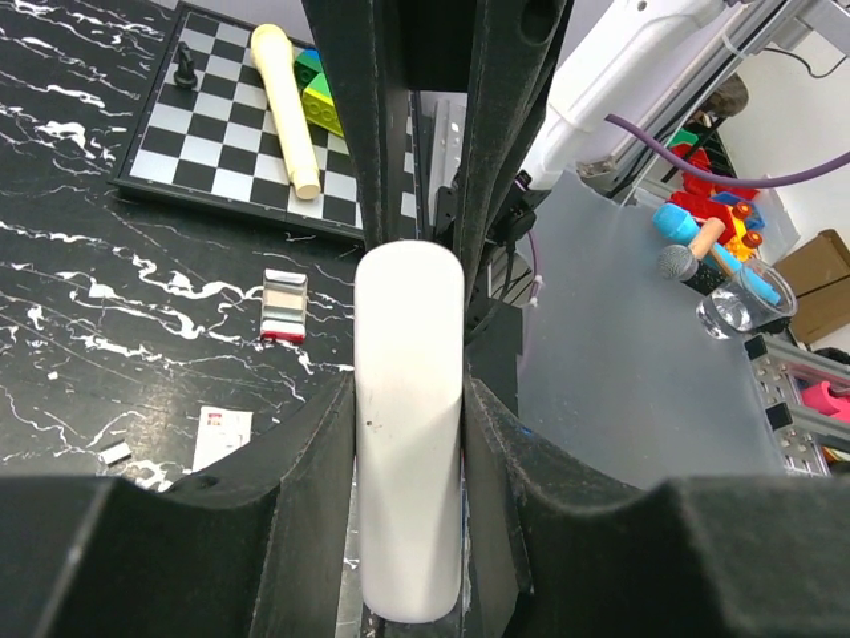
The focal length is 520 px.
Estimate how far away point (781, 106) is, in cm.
272.6
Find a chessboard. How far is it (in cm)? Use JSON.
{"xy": [202, 152], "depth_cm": 51.8}
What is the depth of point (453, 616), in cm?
40.3
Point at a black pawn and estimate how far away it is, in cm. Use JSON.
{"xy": [183, 76], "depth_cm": 55.0}
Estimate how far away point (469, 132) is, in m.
0.13
